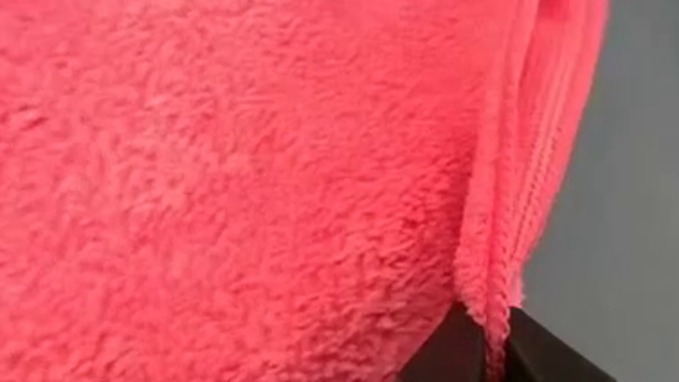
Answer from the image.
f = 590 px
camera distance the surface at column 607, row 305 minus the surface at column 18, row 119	0.023 meters
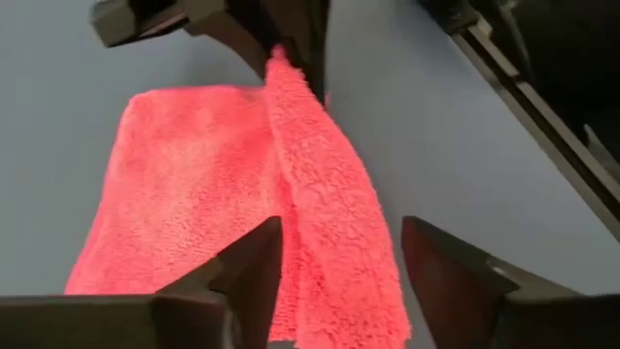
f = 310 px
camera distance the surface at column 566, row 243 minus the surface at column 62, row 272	-0.043 meters
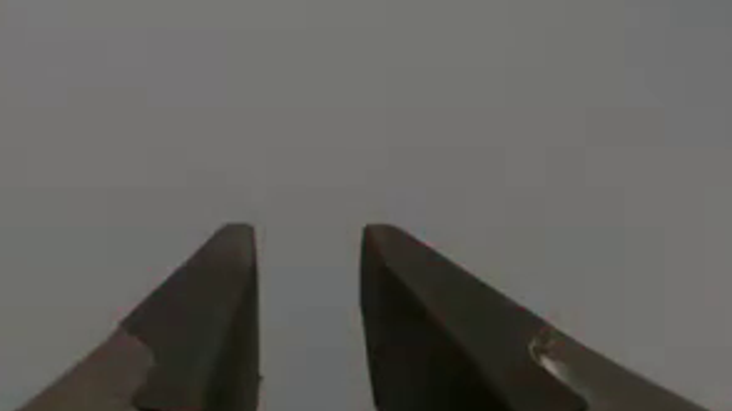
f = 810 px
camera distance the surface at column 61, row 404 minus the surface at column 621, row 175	-0.170 meters
